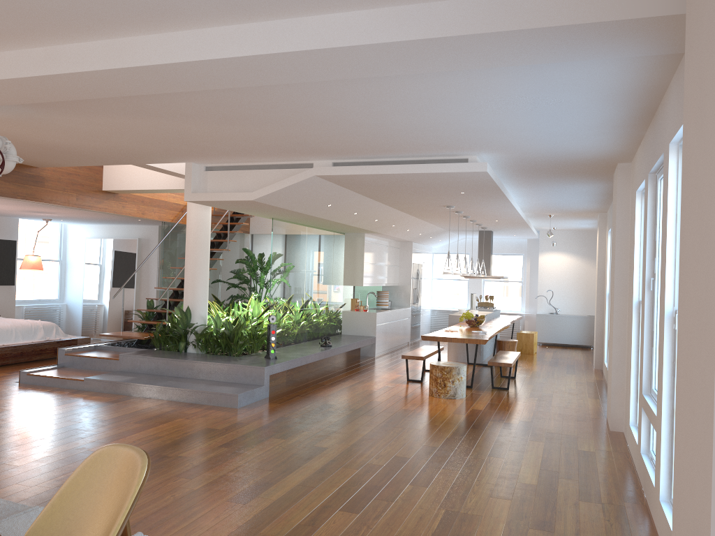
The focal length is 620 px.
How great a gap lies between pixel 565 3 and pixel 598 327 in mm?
8862

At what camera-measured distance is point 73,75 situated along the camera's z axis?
3710 mm

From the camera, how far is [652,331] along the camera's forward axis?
4684 mm

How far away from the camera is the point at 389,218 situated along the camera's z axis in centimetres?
1020

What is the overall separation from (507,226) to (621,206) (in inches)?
225

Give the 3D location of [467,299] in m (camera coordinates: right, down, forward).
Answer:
(2.84, 0.80, 15.98)

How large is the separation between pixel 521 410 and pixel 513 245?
354 inches

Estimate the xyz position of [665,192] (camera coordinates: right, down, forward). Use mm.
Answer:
(1888, -464, 3793)

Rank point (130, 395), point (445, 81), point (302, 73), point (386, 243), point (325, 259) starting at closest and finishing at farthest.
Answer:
point (302, 73)
point (445, 81)
point (130, 395)
point (325, 259)
point (386, 243)

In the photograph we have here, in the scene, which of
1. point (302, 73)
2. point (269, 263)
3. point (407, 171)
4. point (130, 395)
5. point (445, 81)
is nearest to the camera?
point (302, 73)

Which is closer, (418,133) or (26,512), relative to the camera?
(26,512)

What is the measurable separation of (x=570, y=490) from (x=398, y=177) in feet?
11.4

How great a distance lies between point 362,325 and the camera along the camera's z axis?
11.4m

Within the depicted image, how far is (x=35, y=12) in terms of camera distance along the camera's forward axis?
3.24 m

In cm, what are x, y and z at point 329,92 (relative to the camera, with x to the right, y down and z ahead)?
(-19, -118, 416)

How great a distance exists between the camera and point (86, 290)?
42.0 ft

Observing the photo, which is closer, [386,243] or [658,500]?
[658,500]

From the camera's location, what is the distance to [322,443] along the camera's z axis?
213 inches

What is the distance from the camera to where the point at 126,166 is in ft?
28.6

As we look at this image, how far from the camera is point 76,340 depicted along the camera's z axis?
1019 cm

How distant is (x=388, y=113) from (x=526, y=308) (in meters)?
11.6

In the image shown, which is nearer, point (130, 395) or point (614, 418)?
point (614, 418)

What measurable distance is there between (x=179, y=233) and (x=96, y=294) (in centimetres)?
315
